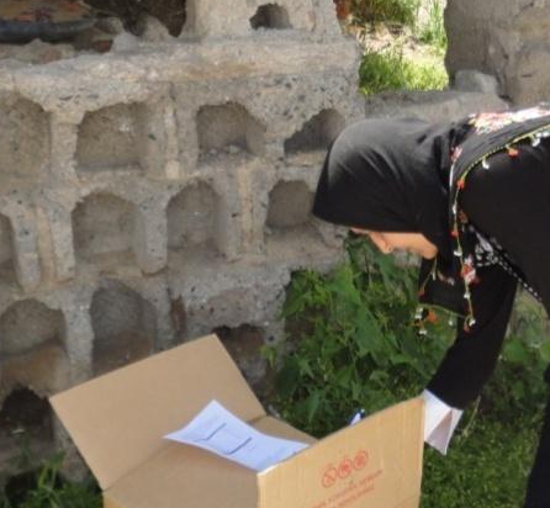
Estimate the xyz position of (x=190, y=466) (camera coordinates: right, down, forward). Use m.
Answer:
(-0.19, 0.48, 2.64)

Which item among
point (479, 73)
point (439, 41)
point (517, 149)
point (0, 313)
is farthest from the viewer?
point (439, 41)

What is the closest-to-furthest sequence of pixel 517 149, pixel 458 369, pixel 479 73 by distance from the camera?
pixel 517 149 → pixel 458 369 → pixel 479 73

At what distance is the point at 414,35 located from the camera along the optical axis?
682cm

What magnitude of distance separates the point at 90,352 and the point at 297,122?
868 millimetres

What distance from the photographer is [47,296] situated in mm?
3261

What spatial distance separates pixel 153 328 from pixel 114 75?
0.76 m

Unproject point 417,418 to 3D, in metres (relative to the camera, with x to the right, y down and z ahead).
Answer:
(0.30, 0.35, 2.49)

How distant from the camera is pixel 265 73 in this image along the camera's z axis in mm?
3283

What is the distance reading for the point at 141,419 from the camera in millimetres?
2742

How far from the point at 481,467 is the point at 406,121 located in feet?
4.63

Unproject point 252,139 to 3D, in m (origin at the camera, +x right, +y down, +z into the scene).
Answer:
(-0.06, -0.33, 3.42)

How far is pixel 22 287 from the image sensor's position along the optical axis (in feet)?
10.6

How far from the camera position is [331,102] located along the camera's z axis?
3.38 m

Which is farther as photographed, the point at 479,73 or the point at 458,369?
the point at 479,73

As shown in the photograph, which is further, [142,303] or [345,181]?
[142,303]

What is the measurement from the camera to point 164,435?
274 cm

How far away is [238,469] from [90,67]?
114 cm

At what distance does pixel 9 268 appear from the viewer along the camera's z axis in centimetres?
337

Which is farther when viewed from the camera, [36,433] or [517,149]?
[36,433]

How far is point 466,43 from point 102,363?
166 cm

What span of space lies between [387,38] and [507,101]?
297cm

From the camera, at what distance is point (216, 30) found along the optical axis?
3.21 m
